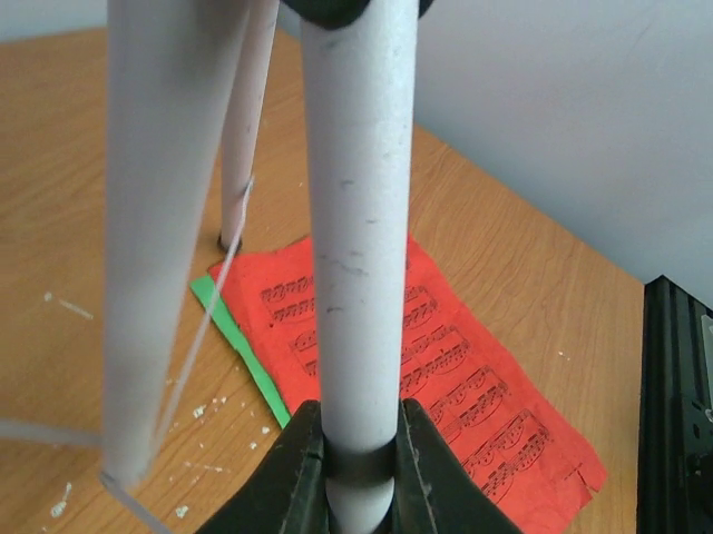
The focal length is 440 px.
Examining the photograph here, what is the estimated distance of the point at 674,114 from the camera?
1.652 feet

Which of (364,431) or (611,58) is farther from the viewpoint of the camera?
(611,58)

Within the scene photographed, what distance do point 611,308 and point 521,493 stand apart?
29.3 centimetres

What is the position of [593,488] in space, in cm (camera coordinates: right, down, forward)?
(19.2, 17.7, 34.5)

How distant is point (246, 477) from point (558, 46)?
2.015 feet

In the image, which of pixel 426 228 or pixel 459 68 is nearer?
pixel 426 228

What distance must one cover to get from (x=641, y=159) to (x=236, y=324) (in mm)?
533

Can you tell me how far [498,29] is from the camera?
0.549 meters

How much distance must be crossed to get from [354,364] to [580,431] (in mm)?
395

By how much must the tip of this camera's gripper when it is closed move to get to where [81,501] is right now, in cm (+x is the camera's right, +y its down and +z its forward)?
(-14.2, 8.6, 12.9)

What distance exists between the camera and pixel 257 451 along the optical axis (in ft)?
0.891

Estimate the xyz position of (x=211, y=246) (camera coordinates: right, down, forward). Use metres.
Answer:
(-0.115, -0.018, 0.352)

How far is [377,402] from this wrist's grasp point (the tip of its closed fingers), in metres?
0.028

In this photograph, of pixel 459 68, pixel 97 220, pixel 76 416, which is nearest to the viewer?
pixel 76 416

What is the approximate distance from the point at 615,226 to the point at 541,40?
0.879ft

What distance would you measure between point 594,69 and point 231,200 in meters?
0.472

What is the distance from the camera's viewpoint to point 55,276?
0.950 ft

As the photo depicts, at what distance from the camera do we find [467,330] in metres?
0.400

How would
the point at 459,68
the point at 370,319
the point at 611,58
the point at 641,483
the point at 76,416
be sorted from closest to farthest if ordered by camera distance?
the point at 370,319 → the point at 76,416 → the point at 641,483 → the point at 611,58 → the point at 459,68

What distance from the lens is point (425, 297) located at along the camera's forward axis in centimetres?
40.4

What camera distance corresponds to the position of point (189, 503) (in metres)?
0.241

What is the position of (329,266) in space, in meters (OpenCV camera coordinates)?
(-0.003, 0.000, 0.061)

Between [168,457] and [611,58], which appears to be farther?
[611,58]

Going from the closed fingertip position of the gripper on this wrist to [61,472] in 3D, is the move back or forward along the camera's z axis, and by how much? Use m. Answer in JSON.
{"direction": "forward", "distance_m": 0.133}

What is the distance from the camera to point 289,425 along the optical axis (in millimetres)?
78

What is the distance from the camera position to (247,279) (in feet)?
1.128

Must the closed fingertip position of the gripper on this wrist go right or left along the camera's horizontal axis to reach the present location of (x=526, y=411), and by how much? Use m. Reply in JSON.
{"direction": "right", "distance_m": 0.144}
